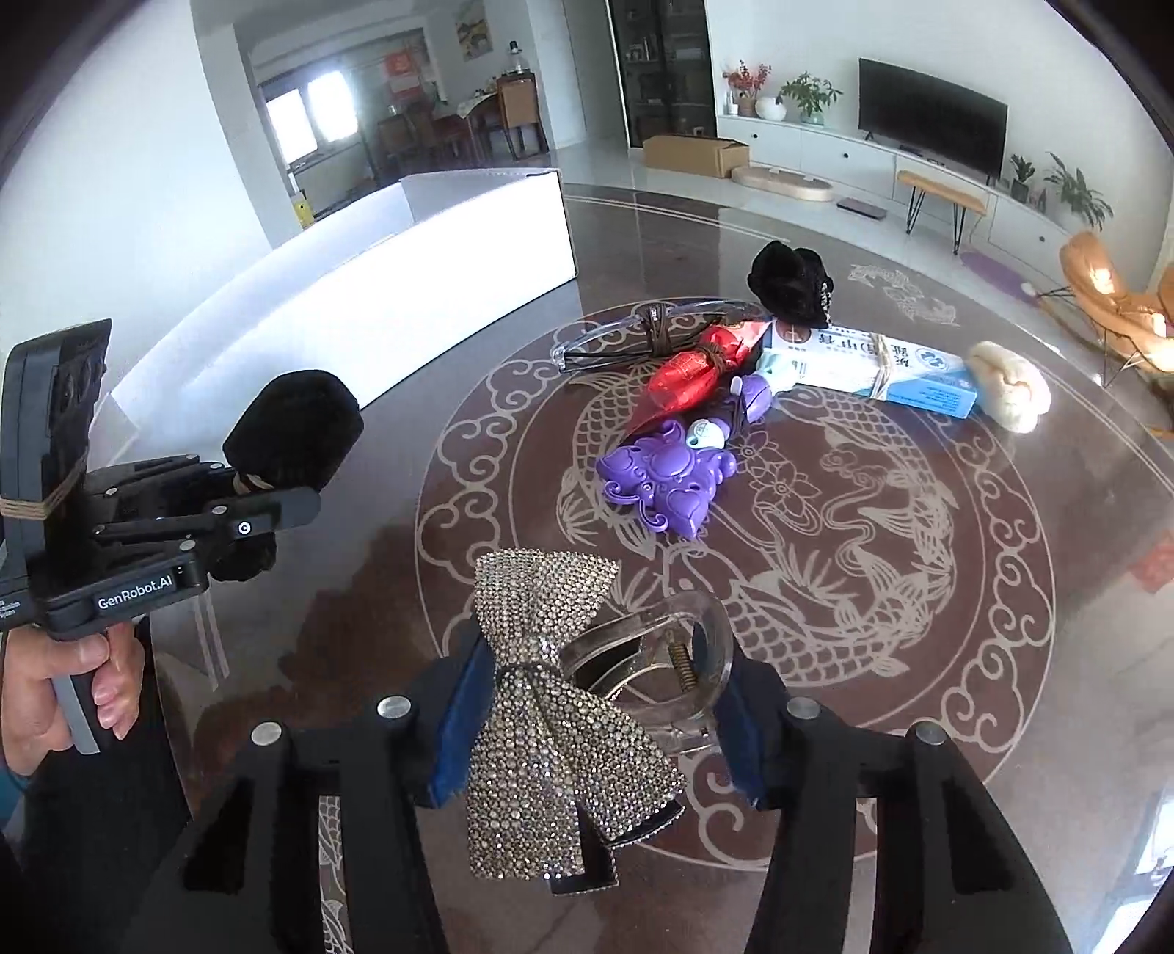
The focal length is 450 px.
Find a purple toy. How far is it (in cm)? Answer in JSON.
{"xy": [670, 481], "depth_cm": 18.7}
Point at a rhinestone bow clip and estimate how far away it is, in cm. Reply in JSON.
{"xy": [569, 780], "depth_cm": 8.6}
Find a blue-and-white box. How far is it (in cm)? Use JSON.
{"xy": [841, 359], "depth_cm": 21.7}
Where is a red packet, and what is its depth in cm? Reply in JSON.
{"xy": [687, 379], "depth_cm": 21.8}
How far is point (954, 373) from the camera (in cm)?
19.8
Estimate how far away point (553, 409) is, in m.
0.253
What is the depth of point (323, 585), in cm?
20.3
